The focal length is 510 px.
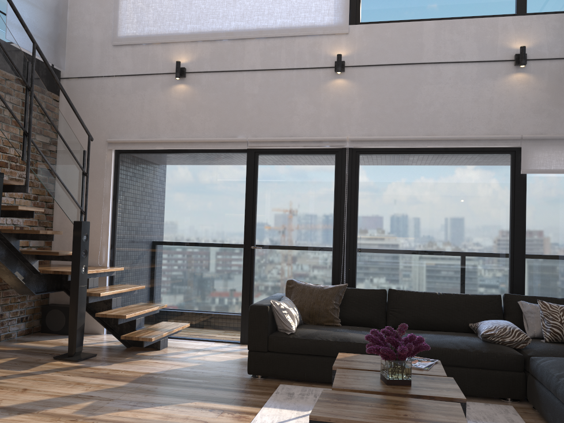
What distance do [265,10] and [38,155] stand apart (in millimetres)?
2771

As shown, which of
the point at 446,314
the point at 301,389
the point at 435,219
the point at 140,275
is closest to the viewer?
the point at 301,389

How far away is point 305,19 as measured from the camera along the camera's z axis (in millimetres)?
5318

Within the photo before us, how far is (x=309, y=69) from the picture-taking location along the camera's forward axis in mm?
5287

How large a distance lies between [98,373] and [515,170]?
162 inches

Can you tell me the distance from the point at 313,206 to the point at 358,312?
4.17 feet

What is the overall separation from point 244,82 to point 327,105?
3.04ft

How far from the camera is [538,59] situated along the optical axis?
4.83 m

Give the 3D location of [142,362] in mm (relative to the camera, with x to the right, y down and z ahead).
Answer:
(-1207, 1304, 4376)

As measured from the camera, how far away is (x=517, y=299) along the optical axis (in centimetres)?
431

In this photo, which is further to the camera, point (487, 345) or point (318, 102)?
point (318, 102)

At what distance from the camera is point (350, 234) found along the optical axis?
514 centimetres

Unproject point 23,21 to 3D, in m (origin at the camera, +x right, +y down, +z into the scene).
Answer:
(-1.93, -1.42, 3.83)

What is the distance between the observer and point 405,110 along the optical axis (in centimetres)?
506

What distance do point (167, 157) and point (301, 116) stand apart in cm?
154

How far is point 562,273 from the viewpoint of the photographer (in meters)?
4.76

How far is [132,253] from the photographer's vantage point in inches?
222

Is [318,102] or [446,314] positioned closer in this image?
[446,314]

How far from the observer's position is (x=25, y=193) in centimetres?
533

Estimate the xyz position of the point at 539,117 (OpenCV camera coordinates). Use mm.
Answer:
(2410, -876, 4808)

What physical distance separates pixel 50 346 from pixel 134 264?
3.90 ft

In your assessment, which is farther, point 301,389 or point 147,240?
point 147,240

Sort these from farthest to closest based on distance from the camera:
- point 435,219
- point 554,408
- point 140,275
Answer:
point 140,275 → point 435,219 → point 554,408
